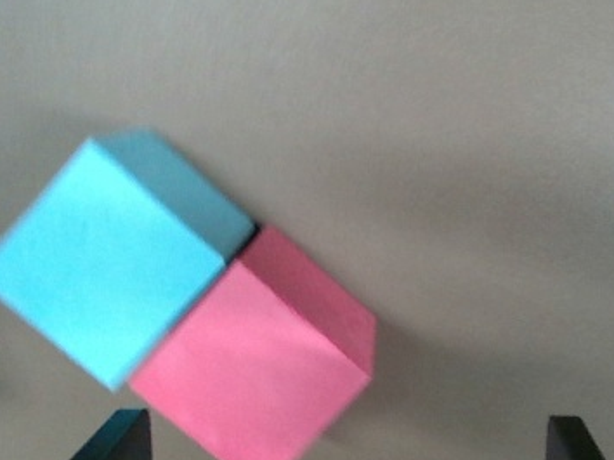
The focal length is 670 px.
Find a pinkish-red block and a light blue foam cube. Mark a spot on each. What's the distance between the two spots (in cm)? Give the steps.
Pinkish-red block: at (269, 356), depth ~ 22.9 cm
Light blue foam cube: at (130, 235), depth ~ 22.0 cm
Difference in the image plane ~ 6.1 cm
Depth difference = 22.9 - 22.0 = 0.9 cm
Distance = sqrt(difference in the image plane**2 + depth difference**2) = sqrt(6.1**2 + 0.9**2) = 6.2 cm
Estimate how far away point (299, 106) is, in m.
0.271
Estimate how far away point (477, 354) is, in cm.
29.0
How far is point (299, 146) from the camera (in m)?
0.274
